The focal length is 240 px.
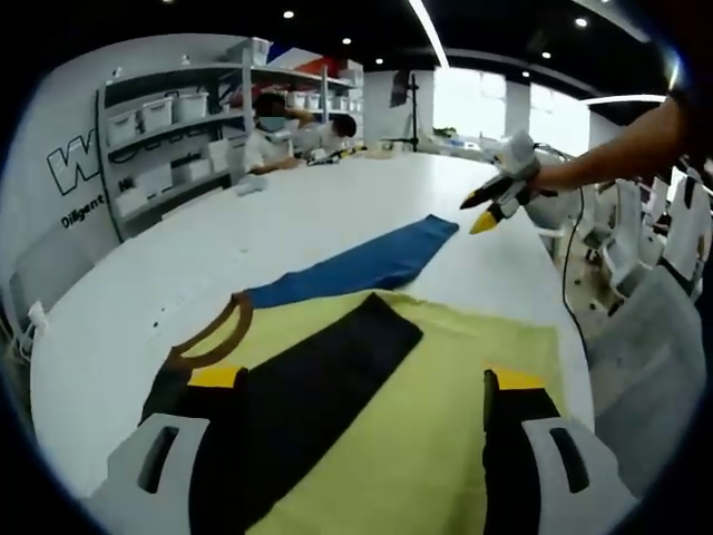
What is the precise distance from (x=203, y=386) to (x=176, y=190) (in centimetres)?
214.6

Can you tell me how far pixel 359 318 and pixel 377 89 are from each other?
592.1 cm

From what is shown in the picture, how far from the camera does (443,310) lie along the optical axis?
0.936ft

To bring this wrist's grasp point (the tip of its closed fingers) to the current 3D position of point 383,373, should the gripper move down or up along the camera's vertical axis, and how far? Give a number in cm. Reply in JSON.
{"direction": "down", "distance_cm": 5.4}

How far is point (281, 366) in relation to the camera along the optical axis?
0.717 ft

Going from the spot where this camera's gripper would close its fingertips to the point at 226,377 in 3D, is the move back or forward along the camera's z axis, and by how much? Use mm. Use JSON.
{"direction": "back", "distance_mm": 38}

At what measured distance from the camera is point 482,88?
3669mm

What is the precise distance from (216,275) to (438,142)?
11.278 ft

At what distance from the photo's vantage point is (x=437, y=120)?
4.44 metres

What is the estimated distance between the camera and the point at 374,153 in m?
1.39

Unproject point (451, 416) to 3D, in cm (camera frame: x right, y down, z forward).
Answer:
(8.1, 13.4, 17.0)

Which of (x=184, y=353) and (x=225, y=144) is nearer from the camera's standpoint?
(x=184, y=353)

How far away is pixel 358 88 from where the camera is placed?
3.91 metres

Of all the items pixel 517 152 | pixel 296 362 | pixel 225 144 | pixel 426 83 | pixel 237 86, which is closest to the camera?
pixel 296 362

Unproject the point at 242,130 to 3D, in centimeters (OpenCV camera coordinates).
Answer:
(-149.7, -170.4, 235.3)

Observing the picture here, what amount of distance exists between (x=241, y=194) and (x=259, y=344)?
748 mm

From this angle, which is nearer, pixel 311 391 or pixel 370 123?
pixel 311 391

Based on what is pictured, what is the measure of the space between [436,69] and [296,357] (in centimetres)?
610.6

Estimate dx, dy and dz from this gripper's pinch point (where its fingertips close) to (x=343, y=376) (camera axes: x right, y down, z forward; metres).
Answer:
(-0.014, 0.056, 0.088)

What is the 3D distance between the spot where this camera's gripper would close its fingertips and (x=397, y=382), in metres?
0.11

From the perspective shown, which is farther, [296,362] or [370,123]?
[370,123]

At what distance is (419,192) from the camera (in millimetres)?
719

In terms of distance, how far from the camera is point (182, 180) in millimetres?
1681

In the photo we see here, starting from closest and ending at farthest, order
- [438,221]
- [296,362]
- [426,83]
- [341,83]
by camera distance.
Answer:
[296,362], [438,221], [341,83], [426,83]

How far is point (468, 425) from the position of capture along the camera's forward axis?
16.0cm

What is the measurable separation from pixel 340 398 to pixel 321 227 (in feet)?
1.22

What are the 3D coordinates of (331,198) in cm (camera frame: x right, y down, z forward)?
(-8.7, -19.7, 67.1)
